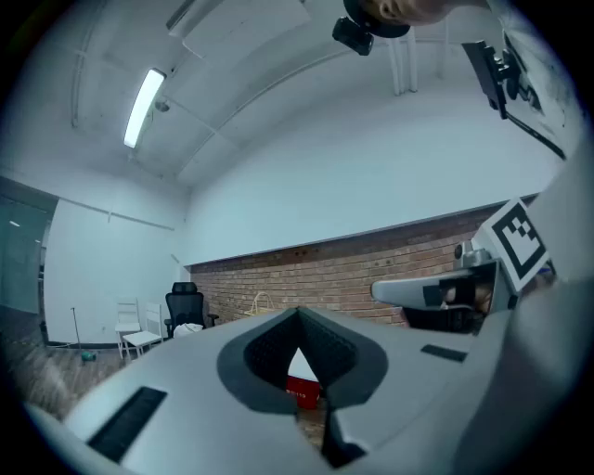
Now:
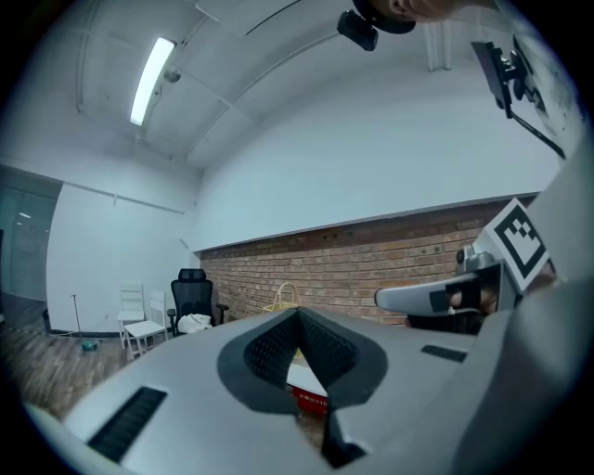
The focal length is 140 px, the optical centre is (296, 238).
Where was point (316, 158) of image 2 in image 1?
[288, 186]
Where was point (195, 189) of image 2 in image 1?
[184, 206]
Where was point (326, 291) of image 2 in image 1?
[299, 299]
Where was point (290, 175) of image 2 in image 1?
[268, 201]
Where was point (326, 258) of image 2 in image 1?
[298, 271]
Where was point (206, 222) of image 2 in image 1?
[196, 238]
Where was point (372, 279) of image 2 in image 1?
[335, 288]
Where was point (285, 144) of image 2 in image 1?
[264, 171]
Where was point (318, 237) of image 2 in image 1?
[292, 254]
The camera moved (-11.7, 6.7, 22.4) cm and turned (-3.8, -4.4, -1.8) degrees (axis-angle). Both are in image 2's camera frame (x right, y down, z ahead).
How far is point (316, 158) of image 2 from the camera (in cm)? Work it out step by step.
In image 1: (288, 186)
Lens distortion: too large to triangulate
Estimated depth: about 102.1 cm
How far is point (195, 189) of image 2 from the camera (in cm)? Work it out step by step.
In image 1: (184, 206)
Lens distortion: too large to triangulate
Estimated depth: about 237.6 cm
